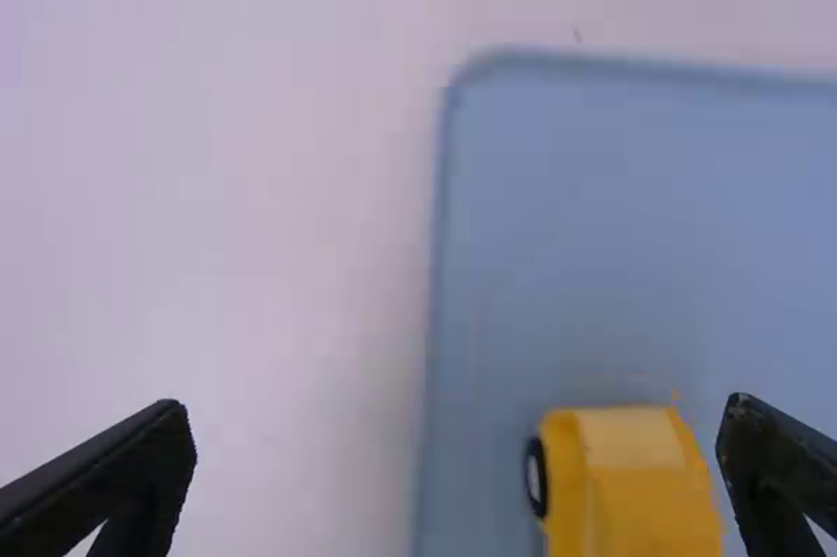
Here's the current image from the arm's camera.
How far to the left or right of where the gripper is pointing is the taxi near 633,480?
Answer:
That's 0.055 m to the right.
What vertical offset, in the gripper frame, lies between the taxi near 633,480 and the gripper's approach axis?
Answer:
About 0.070 m down.
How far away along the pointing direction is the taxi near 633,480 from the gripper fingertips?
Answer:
About 0.047 m along the axis.
